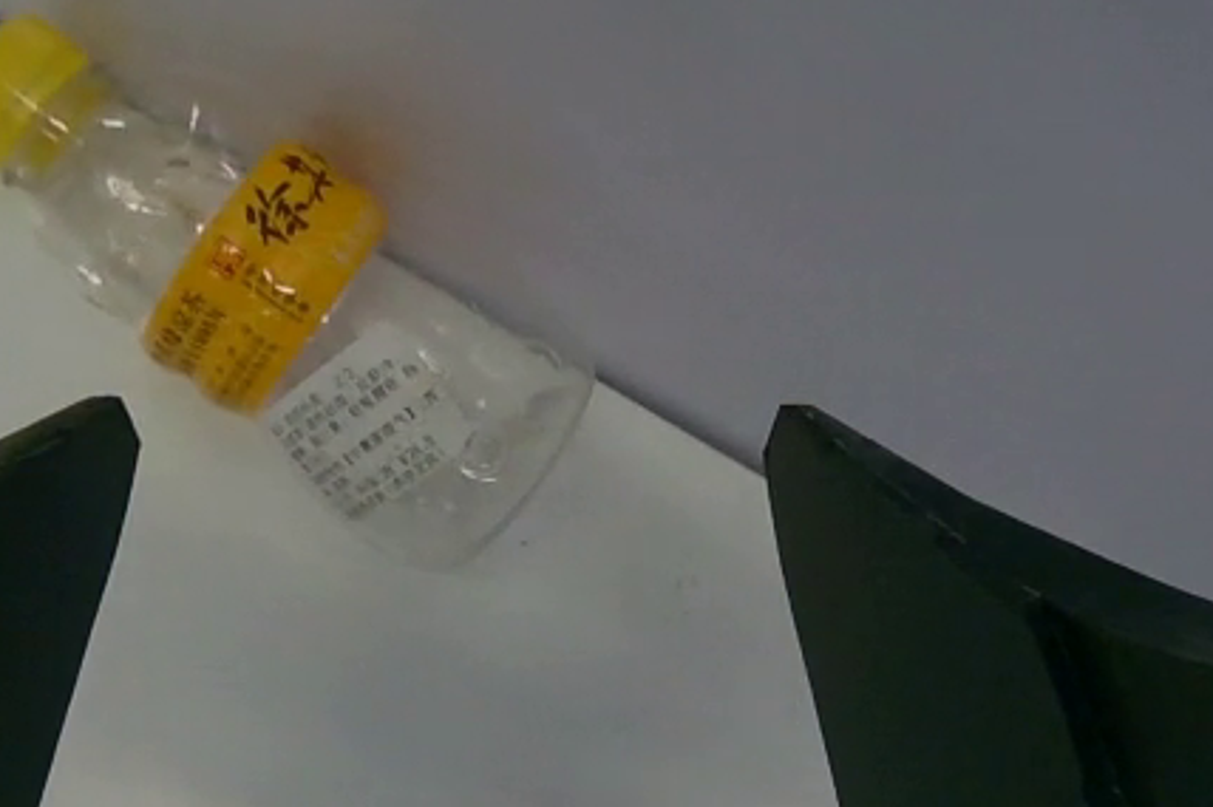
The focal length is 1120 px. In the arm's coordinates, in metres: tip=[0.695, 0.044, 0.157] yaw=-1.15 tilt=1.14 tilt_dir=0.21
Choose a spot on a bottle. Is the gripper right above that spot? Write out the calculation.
Bottle: pixel (426, 417)
Spot straight below the gripper: (289, 463)
Offset right in the picture ≈ 0.021 m
Offset up in the picture ≈ 0.008 m
Picture right, in the arm's axes = (cos(yaw), sin(yaw)) = (cos(-1.15), sin(-1.15)) = (0.408, -0.913)
Picture up, in the arm's axes = (-sin(yaw), cos(yaw)) = (0.913, 0.408)
Move = offset right · picture right + offset up · picture up = 0.021 · (0.408, -0.913) + 0.008 · (0.913, 0.408) = (0.016, -0.016) m
Target = tip + move = (0.695, 0.044) + (0.016, -0.016) = (0.711, 0.028) m
Distance to move = √(0.016² + (-0.016)²) = 0.023 m
Lined up (within 0.02 m)? 0.023 ≥ 0.02, so no
